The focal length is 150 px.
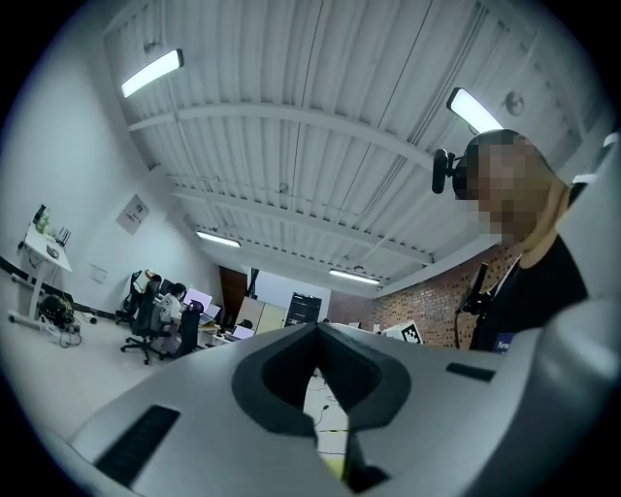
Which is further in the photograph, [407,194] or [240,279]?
[240,279]

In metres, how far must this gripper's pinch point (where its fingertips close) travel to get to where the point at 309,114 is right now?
1.468

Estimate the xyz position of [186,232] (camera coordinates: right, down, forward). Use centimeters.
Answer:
(-331.4, -47.9, 317.1)

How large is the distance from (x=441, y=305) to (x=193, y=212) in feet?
17.990

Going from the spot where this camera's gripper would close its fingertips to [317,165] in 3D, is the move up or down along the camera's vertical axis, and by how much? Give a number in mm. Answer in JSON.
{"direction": "up", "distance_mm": 1060}

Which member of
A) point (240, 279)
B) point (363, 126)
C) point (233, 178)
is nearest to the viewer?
point (363, 126)

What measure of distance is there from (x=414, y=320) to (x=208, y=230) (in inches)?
211.60

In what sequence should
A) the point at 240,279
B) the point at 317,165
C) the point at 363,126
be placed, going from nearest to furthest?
the point at 363,126, the point at 317,165, the point at 240,279

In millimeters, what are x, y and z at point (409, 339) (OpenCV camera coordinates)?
(312, 285, 380)

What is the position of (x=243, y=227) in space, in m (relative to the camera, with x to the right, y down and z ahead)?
(-1.571, -0.519, 3.118)

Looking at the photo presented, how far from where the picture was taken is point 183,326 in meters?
1.223

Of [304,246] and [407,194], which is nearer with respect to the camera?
[407,194]

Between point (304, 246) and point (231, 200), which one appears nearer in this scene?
point (231, 200)

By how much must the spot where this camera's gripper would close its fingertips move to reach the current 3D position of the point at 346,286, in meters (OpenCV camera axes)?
(0.952, 0.968, 3.911)

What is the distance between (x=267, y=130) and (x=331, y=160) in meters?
0.794

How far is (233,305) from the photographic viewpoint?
5315 millimetres

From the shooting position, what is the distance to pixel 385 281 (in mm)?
3785

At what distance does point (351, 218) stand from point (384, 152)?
1093 mm

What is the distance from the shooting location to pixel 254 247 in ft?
11.871

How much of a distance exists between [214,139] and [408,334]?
255.2 cm

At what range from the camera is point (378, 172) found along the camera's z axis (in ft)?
4.871

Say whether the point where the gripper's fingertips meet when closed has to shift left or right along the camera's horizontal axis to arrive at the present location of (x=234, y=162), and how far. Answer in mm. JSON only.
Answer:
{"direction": "left", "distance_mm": 1098}

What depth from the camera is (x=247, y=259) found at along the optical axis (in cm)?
388.2

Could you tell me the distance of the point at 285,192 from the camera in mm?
2056

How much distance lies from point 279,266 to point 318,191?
2.576 metres

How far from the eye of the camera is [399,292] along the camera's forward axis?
3140mm

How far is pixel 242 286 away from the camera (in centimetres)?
532.9
